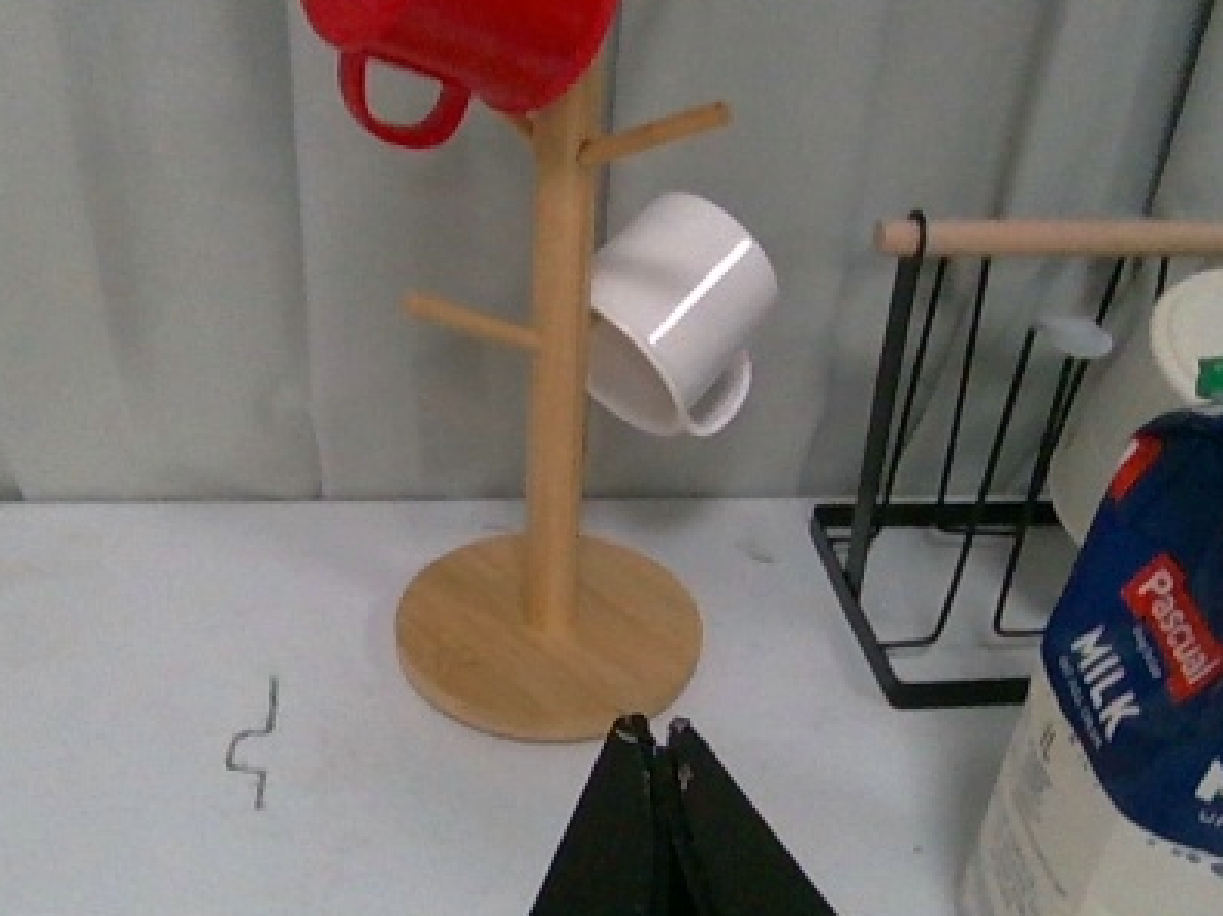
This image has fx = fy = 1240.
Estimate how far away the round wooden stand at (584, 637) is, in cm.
50.2
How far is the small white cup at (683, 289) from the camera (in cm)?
46.9
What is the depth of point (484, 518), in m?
0.60
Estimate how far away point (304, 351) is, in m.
0.55
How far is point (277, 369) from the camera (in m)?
0.55
